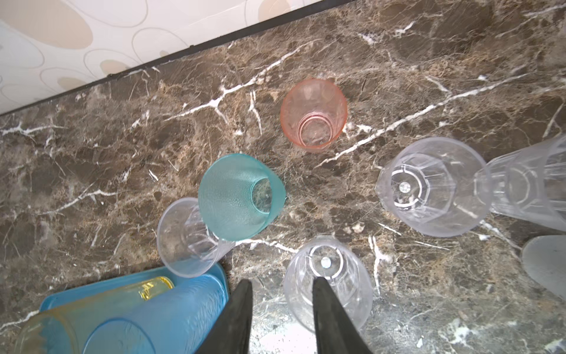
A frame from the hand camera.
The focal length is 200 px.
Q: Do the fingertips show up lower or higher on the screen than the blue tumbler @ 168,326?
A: Higher
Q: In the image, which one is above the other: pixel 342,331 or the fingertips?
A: The fingertips
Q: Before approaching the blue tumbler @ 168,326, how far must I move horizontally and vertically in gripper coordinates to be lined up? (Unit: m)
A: Left: 0.108 m; down: 0.117 m
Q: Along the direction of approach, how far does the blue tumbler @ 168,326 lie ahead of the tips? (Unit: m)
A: 0.047 m
